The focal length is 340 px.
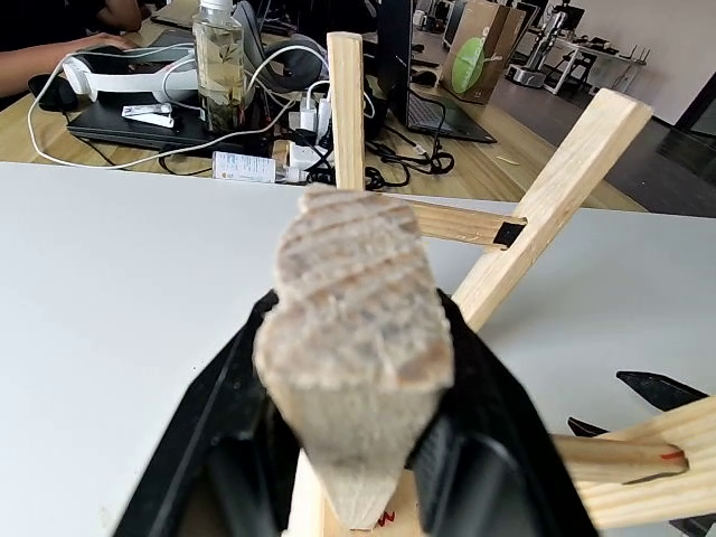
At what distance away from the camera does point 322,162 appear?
0.512m

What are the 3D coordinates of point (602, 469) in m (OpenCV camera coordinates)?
(0.102, 0.079, 0.141)

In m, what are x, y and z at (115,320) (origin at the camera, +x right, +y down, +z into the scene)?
(-0.198, 0.036, 0.281)

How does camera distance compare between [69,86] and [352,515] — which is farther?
[69,86]

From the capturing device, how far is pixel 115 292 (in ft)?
0.982

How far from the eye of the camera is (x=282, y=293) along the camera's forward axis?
0.060 m

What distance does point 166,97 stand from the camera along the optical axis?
0.529m

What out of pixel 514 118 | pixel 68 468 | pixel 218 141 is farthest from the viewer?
pixel 514 118

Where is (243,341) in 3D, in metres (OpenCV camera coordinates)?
(-0.023, 0.013, 0.069)

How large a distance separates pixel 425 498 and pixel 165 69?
26.32 inches

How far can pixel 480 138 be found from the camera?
78.0 centimetres

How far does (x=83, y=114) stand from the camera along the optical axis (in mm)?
487

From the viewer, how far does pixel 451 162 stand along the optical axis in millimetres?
656

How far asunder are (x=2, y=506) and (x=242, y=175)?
0.395 m

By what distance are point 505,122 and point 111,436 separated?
1.033 meters

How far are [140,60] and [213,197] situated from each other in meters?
0.330

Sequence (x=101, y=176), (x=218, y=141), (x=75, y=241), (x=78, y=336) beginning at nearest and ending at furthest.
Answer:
(x=78, y=336) < (x=75, y=241) < (x=101, y=176) < (x=218, y=141)

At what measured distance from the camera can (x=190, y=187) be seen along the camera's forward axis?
1.404 feet

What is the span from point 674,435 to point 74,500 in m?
0.315

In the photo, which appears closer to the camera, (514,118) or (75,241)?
(75,241)

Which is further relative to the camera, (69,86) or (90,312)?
(69,86)

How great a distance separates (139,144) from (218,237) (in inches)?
9.40

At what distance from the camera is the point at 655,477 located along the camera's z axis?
148 mm
